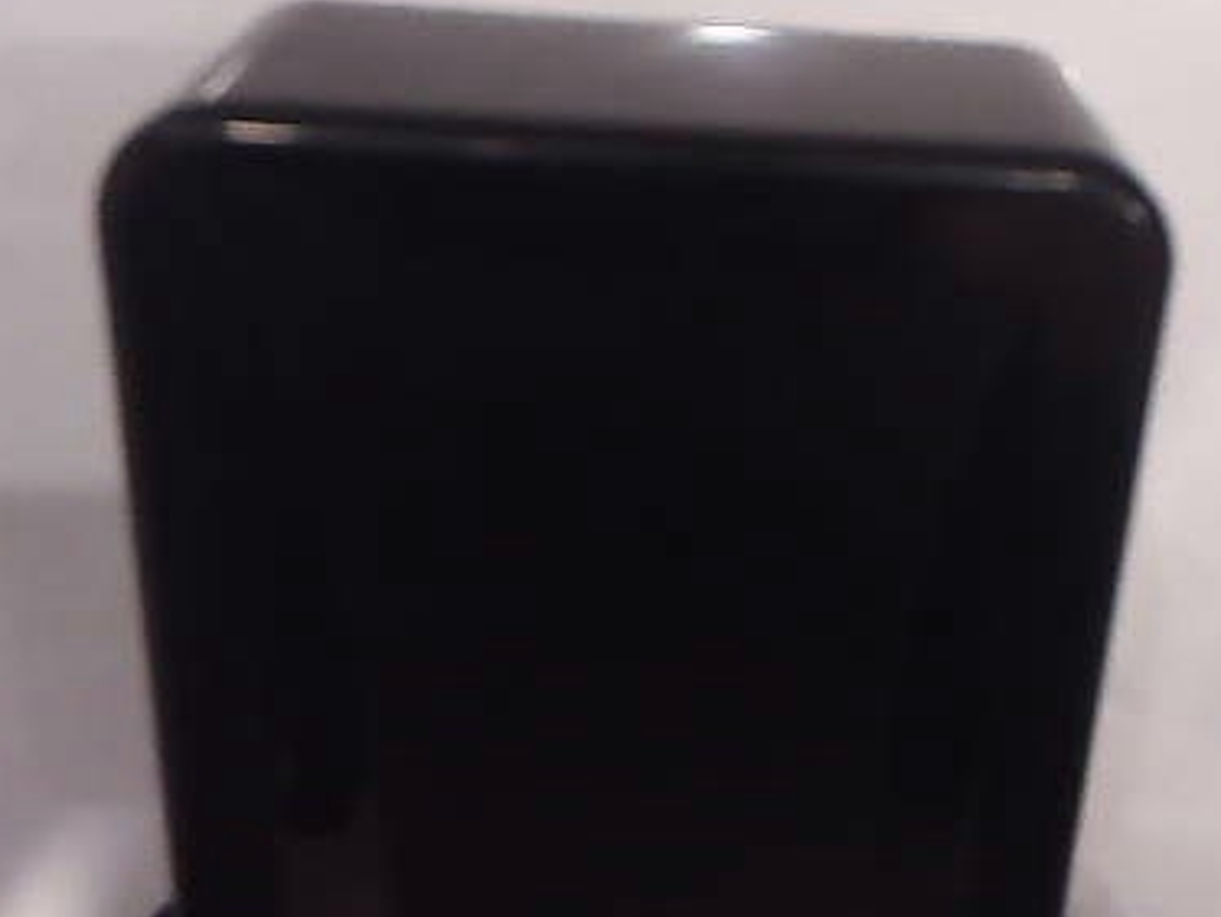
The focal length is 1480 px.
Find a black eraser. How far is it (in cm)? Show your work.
Location: (631, 579)
Opposite edges: (138, 567), (1121, 567)
Size in pixels = 1121 - 138 = 983 px
Real size ≈ 4.8 cm
Depth = focal length · real size / size in pixels = 1480 · 4.8 / 983 = 7.2 cm
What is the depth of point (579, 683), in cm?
7.6
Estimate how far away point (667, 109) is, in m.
0.07
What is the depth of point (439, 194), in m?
0.07
